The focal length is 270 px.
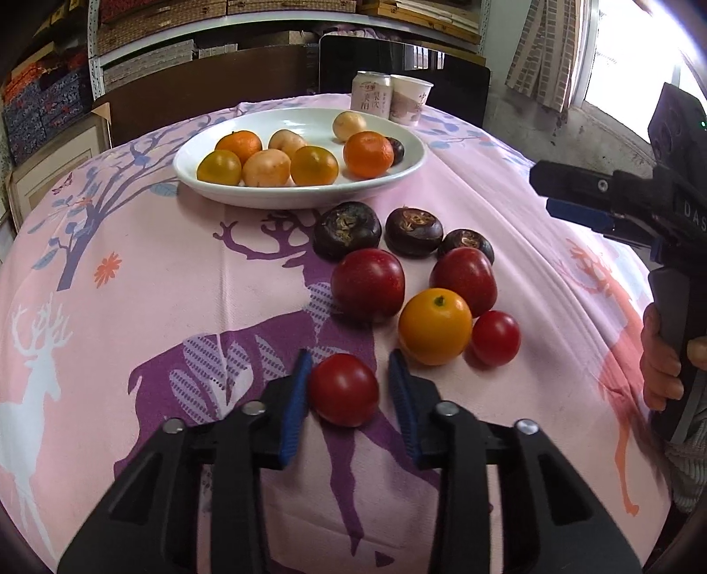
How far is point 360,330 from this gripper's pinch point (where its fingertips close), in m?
0.020

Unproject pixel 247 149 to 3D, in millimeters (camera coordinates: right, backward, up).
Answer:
(-88, -201, 123)

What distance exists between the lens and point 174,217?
0.192 meters

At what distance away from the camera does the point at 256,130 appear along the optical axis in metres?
0.296

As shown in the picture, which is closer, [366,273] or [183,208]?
[366,273]

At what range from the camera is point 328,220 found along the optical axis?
0.553 feet

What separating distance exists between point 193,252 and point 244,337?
0.270ft

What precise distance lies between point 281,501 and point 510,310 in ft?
0.564

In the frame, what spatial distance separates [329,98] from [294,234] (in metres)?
0.479

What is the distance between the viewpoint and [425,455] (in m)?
0.064

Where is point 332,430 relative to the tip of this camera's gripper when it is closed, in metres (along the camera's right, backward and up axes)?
(-0.007, 0.021, -0.027)

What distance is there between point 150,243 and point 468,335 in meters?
0.226

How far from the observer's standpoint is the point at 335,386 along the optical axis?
4.02 inches

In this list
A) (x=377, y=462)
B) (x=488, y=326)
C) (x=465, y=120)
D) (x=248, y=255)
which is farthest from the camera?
(x=465, y=120)

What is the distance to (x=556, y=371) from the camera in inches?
5.12

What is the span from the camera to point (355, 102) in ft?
1.164

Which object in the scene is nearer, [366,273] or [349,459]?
[349,459]

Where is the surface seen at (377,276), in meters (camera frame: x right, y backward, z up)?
(0.013, -0.126, 0.007)

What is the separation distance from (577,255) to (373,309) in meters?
0.239

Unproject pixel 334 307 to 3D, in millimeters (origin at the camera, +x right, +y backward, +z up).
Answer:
(-8, -151, -9)

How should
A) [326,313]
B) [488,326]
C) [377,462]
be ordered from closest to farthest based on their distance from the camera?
[377,462] < [488,326] < [326,313]

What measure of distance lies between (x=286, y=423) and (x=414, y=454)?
4.0cm

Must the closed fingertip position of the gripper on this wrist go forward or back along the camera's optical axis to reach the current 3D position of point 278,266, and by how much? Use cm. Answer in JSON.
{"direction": "forward", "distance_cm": 3.6}

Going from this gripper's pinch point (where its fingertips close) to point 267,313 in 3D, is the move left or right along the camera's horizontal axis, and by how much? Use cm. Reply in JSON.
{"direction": "left", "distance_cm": 4.5}

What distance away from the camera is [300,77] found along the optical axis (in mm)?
842

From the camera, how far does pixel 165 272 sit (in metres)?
0.155

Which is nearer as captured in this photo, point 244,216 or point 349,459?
point 349,459
